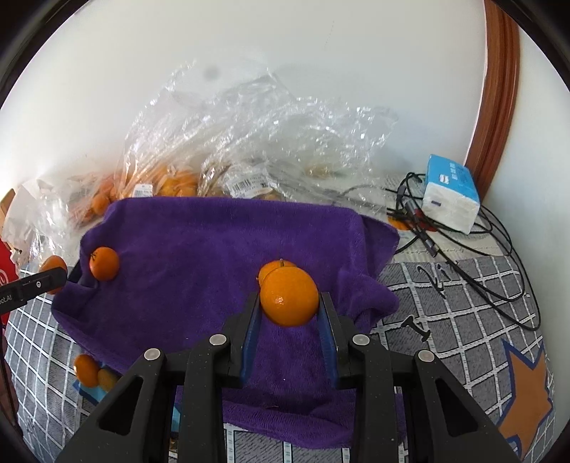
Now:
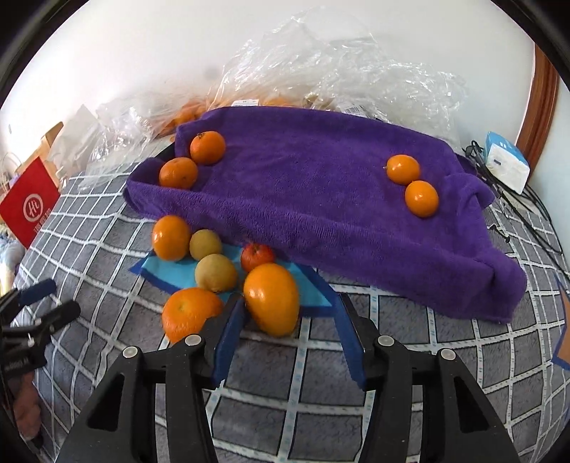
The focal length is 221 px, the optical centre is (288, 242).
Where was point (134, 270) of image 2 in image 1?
[75, 387]
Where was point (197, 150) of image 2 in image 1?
[95, 271]
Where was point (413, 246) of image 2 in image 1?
[239, 415]
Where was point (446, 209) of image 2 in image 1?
hidden
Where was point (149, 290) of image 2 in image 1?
[87, 404]
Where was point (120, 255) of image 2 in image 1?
[65, 370]
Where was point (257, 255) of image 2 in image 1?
hidden
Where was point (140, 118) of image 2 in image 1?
[61, 213]
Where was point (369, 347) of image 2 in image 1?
on the gripper
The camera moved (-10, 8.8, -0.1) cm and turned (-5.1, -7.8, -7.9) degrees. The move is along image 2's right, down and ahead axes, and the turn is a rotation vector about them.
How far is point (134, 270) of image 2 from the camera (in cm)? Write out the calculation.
Same point in image 1: (75, 387)
Lens distortion: too large to triangulate
Depth ≈ 14.9 cm
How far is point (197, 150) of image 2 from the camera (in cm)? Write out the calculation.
Same point in image 1: (95, 271)
Lens distortion: too large to triangulate
Depth ≈ 21.2 cm
